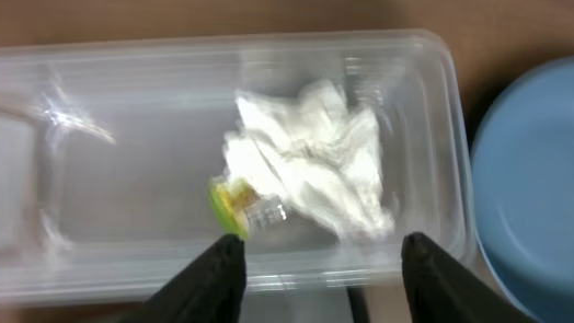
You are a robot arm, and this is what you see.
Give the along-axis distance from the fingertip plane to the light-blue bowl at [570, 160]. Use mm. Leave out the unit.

183

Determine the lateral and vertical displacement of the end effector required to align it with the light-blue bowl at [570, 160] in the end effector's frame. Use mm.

right: 210 / down: 83

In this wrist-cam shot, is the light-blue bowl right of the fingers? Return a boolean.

True

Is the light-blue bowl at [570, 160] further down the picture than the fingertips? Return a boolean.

False

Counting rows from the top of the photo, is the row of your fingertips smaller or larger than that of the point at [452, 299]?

Smaller

